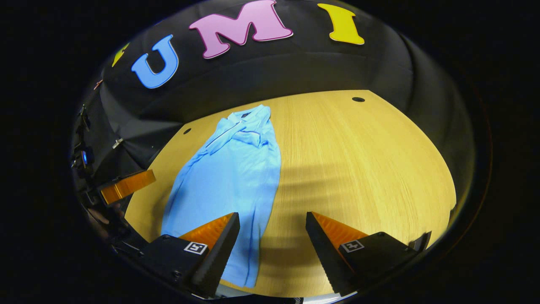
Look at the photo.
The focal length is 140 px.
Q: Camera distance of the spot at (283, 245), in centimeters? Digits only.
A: 15.9
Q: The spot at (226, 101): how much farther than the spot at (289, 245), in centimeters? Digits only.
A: 44.6
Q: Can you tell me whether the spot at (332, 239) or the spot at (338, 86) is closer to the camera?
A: spot at (332, 239)
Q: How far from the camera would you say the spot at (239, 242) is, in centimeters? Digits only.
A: 17.2
